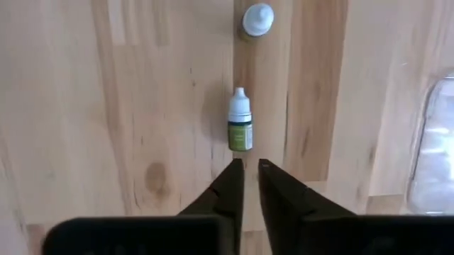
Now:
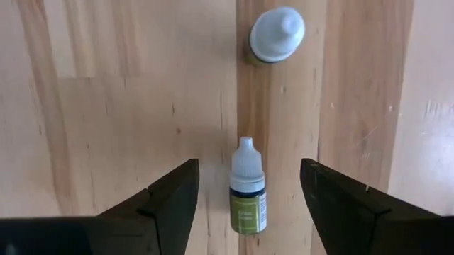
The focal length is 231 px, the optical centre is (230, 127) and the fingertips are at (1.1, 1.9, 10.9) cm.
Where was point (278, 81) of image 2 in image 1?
[260, 51]
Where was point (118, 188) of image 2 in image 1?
[151, 125]
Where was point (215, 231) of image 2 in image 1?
[216, 155]
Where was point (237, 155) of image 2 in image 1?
[233, 99]
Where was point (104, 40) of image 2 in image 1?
[145, 20]
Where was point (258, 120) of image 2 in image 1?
[247, 76]
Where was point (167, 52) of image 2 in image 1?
[187, 30]
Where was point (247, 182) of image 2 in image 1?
[239, 115]
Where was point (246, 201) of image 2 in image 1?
[238, 128]
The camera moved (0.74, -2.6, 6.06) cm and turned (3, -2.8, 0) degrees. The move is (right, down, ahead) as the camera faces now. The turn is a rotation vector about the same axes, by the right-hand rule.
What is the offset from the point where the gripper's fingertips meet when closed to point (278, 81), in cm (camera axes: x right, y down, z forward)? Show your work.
In image 1: (260, 51)
Lens distortion: small, but the point shifts too little to triangulate reliably
Depth ≈ 11.7 cm
Right of the camera = (x - centre x) · depth / focal length = (278 - 230) · 11.7 / 231 = 2.4 cm
Down from the camera = (y - centre y) · depth / focal length = (81 - 127) · 11.7 / 231 = -2.3 cm
Offset = (right, down, depth) - fingertips = (2.4, -2.3, 11.7) - (1.1, 1.9, 10.9) = (1.3, -4.2, 0.8) cm
Is that point where the fingertips would close? no
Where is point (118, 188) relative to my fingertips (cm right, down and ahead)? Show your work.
In image 1: (151, 125)
Lens distortion: small
Corrected for the turn = (151, 125) rotated by (-3, 2.8, 0) degrees = (163, 137)
Parallax in y = 137 - 188 = -51 px
Pixels from centre = 137 - 127 = 10 px
Depth = (focal length · move down - pixels from centre · move ahead) / parallax = (231 · (-2.6) - 10 · 6.06) / (-51) = (-600.6 - 60.6) / (-51) = -661.2 / (-51) = 13.0 cm
Right of the camera = (x - centre x) · depth / focal length = (118 - 230) · 13.0 / 231 = -6.3 cm
Down from the camera = (y - centre y) · depth / focal length = (188 - 127) · 13.0 / 231 = 3.4 cm
Offset = (right, down, depth) - fingertips = (-6.3, 3.4, 13.0) - (1.1, 1.9, 10.9) = (-7.4, 1.5, 2.1) cm
Is that point where the fingertips would close? no
